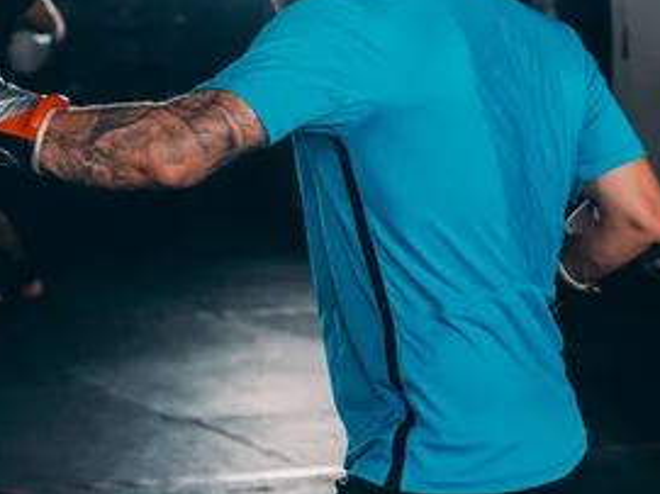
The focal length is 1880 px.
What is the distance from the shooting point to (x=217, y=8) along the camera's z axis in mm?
15441

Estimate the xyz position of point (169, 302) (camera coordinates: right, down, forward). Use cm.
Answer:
(-79, 28, 929)

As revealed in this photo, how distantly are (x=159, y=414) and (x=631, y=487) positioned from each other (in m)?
1.91

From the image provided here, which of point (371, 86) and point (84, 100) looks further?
point (84, 100)

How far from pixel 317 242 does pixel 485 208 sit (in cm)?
27

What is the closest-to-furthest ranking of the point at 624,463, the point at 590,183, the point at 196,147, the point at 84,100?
the point at 196,147, the point at 590,183, the point at 624,463, the point at 84,100

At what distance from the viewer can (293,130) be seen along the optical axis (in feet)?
8.12

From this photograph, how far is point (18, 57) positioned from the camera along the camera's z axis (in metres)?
8.31

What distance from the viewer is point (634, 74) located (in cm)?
990

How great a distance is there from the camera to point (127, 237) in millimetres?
11566

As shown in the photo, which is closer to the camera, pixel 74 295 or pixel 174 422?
pixel 174 422

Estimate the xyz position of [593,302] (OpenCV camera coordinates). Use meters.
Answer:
(1.28, 0.27, 9.12)

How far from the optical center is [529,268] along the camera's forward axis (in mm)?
2648

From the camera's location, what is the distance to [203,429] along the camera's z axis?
22.0 feet

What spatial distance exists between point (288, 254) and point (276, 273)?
2.33 feet

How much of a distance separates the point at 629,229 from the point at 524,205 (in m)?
0.37

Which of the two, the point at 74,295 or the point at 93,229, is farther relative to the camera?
the point at 93,229

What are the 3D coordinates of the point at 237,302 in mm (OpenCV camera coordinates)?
(-458, 277, 9316)

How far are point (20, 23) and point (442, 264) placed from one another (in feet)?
20.4

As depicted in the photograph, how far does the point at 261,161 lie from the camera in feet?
42.1

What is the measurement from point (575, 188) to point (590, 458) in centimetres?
320

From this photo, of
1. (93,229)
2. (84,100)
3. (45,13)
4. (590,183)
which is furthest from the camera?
(84,100)

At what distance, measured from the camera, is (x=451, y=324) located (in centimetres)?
257
